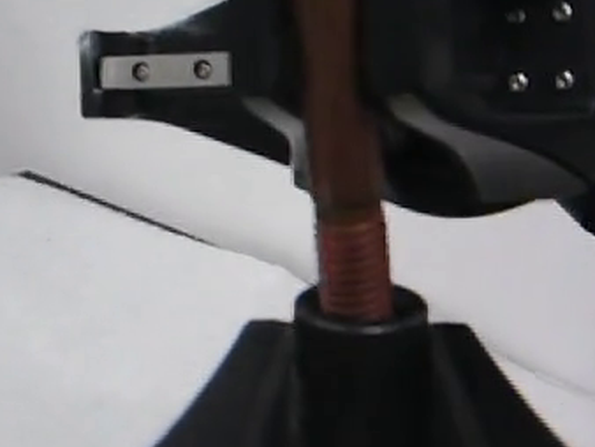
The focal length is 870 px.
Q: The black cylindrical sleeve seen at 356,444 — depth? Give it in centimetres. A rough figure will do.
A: That's 11 centimetres.
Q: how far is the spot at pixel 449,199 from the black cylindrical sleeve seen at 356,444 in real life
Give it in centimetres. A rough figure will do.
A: Approximately 8 centimetres.
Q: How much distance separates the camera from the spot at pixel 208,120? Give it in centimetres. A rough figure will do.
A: Roughly 19 centimetres from the viewpoint.
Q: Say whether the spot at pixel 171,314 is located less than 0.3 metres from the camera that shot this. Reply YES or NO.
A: NO
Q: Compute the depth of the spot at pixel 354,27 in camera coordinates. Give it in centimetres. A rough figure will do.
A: Depth: 10 centimetres.
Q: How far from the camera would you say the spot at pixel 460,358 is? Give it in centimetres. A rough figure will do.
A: Estimated at 10 centimetres.
